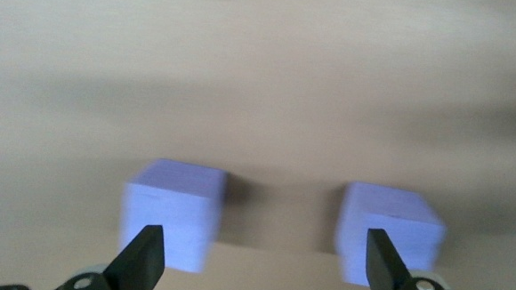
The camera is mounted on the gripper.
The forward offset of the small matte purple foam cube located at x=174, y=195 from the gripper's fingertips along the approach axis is 80 millimeters.
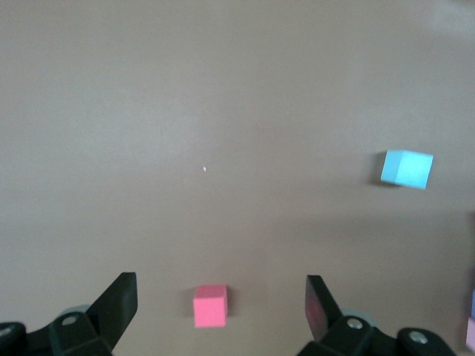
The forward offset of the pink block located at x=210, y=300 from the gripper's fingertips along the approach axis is 384 millimeters.
